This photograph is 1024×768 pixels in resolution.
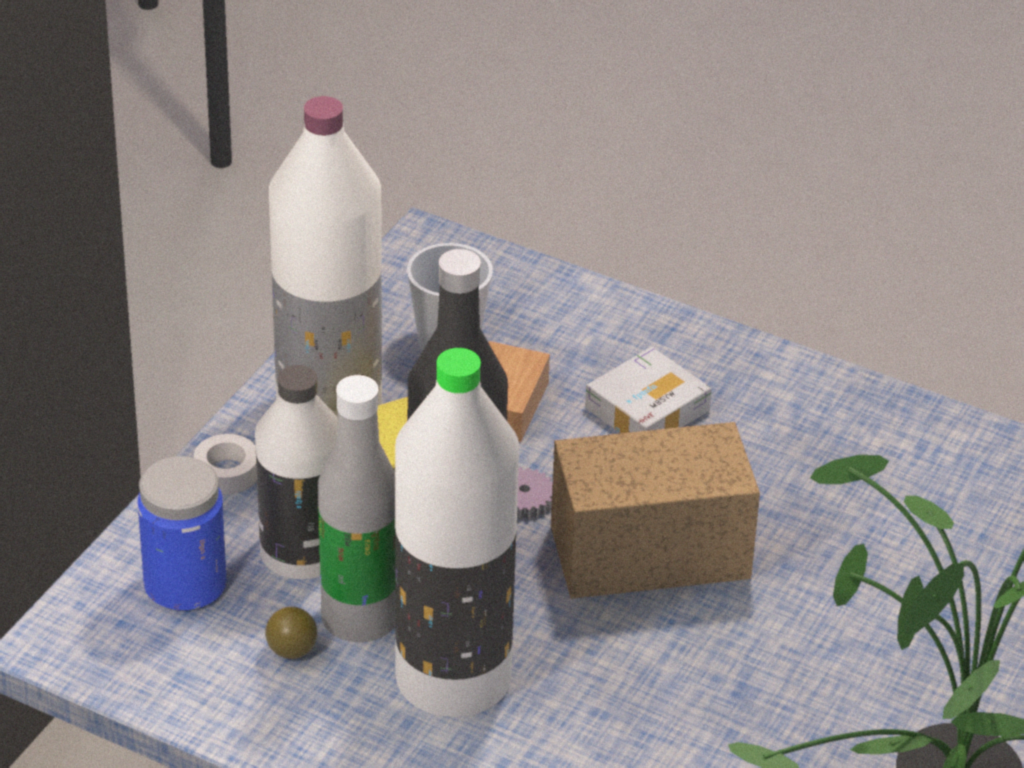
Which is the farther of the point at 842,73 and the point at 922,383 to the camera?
the point at 842,73

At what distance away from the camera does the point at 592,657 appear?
236.6 centimetres

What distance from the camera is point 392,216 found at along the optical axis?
3905mm

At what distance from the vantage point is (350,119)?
4.061 meters

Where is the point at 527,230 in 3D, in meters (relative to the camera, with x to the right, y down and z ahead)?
(0.019, -0.193, 3.890)

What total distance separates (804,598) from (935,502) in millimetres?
161

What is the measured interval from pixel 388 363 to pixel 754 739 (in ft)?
1.681

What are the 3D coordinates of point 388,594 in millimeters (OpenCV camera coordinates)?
(-94, 160, 2353)

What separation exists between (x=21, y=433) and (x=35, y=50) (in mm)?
407

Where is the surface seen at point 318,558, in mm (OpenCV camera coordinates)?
(-151, 136, 2413)

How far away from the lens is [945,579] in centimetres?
190.0

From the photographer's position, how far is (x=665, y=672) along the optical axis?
7.729 ft

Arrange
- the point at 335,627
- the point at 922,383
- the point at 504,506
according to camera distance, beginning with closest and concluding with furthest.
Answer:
the point at 504,506 → the point at 335,627 → the point at 922,383

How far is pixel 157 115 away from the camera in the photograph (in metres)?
4.058

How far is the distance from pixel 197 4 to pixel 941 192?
3.483 ft

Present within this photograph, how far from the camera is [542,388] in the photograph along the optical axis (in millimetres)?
2589

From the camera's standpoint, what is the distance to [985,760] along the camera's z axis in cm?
218.5

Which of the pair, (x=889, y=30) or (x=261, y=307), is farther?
(x=889, y=30)

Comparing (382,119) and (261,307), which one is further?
(382,119)

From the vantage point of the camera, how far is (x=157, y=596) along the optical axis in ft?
7.825

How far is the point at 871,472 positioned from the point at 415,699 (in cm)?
42.7

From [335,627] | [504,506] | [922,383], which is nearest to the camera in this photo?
[504,506]

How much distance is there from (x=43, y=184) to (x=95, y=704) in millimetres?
698
